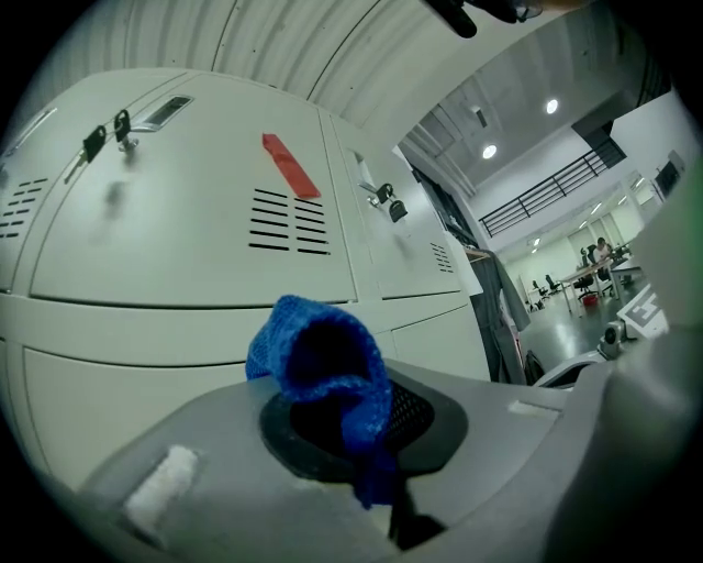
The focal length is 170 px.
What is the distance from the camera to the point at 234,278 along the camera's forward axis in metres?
0.090

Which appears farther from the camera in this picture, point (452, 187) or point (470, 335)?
point (452, 187)

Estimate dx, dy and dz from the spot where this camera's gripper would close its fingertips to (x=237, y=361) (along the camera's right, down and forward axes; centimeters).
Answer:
(-7.2, -0.8, -3.4)

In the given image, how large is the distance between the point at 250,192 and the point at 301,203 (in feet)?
0.149

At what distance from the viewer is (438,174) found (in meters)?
4.280

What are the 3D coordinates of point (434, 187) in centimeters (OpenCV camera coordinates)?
(258.5, -292.9, 461.2)

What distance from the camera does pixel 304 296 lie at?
0.376 feet

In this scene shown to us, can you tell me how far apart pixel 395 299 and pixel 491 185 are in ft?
23.508

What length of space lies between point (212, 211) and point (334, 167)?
166mm

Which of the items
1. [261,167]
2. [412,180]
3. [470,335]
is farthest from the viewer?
[412,180]

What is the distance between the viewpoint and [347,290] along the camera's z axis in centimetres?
13.9

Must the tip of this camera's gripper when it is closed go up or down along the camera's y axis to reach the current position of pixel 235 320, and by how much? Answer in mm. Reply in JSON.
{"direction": "up", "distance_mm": 29}

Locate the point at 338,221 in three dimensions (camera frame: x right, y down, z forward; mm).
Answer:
(-15, -59, 164)

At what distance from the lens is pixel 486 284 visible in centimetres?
89.7

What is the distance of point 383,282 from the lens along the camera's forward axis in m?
0.171

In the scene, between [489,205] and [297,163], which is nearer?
[297,163]

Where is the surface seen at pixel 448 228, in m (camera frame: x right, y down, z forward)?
(2.029, -1.085, 3.180)

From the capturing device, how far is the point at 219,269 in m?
0.085

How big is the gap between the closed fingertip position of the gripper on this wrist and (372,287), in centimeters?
6.7

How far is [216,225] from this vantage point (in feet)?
0.299

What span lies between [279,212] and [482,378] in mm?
428

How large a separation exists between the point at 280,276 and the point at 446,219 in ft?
12.760

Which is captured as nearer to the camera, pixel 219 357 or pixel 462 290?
pixel 219 357

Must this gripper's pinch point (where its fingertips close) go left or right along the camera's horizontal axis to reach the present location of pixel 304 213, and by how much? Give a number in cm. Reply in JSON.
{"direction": "left", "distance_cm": 5.2}

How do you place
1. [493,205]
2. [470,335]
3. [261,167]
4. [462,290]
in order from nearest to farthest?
[261,167], [470,335], [462,290], [493,205]

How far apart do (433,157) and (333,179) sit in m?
5.473

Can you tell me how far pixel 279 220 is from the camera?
12.3cm
